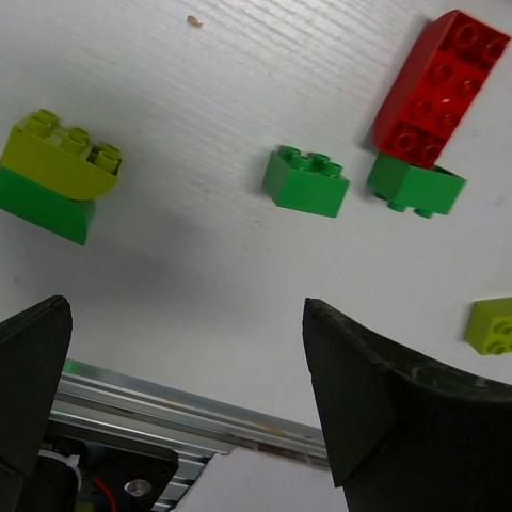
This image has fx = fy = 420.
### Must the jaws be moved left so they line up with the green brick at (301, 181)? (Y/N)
N

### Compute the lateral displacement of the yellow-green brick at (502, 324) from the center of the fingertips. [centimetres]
Right 19.5 centimetres

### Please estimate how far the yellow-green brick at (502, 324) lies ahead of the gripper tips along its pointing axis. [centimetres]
5.3 centimetres

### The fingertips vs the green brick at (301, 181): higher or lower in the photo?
Lower

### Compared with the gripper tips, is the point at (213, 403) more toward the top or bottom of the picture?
Bottom

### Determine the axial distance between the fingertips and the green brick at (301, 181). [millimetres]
68 millimetres

